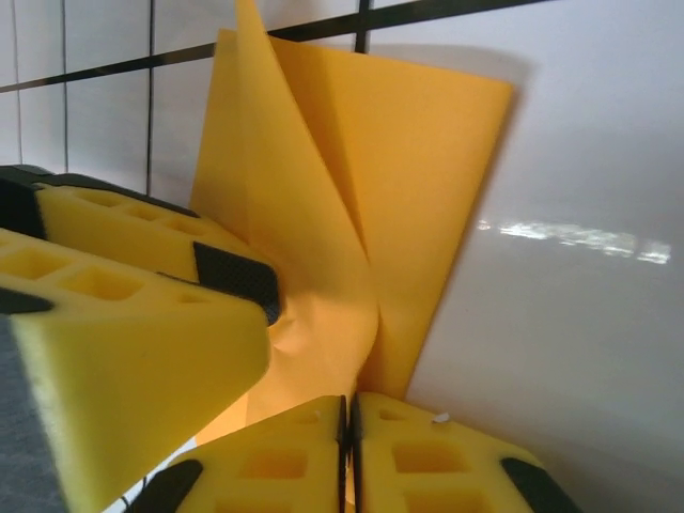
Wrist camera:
Operator: Which of the spot at pixel (559,376) and the spot at pixel (363,228) is at the front, depth-wise?
Robot: the spot at pixel (559,376)
Operator: Work out how far the spot at pixel (633,390) is from the camera's viewpoint. (Unit: cm)
Robot: 6.1 centimeters
Operator: I'd like the distance from the camera to the spot at pixel (108,390). (Unit: cm)
Robot: 6.2 centimeters
Operator: How far does the camera sit from the spot at pixel (498,340), in cm?
Robot: 7.4 centimeters
